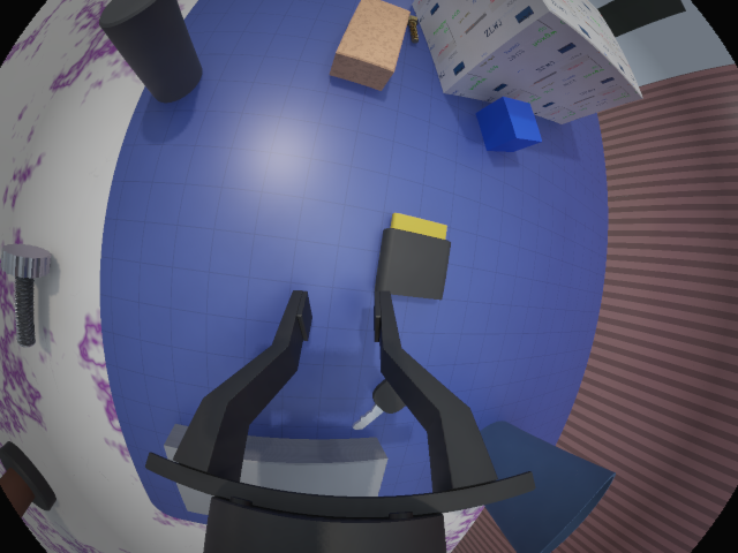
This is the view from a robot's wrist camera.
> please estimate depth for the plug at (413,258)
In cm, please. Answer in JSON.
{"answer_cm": 12.8}
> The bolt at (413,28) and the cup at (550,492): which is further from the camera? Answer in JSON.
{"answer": "bolt"}
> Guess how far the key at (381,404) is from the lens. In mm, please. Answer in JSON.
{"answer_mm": 138}
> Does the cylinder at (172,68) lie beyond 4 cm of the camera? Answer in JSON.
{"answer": true}
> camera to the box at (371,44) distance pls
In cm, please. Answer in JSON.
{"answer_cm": 9.9}
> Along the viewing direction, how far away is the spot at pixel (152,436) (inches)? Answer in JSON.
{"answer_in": 4.0}
